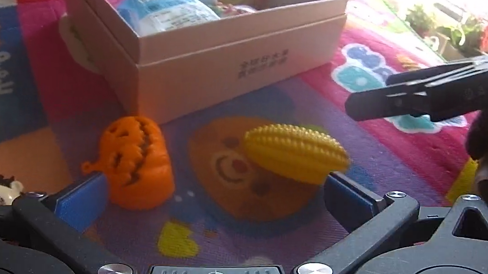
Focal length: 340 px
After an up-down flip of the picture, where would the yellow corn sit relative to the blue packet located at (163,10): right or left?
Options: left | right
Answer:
right
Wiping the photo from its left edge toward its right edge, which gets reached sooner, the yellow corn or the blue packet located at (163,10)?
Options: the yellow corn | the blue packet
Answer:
the blue packet
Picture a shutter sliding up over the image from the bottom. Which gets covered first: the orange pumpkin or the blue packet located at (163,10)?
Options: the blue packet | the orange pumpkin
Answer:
the orange pumpkin
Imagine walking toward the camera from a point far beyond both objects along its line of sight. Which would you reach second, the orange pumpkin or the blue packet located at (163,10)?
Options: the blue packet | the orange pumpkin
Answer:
the orange pumpkin
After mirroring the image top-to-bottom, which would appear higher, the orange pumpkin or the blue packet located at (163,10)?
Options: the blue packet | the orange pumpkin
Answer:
the orange pumpkin
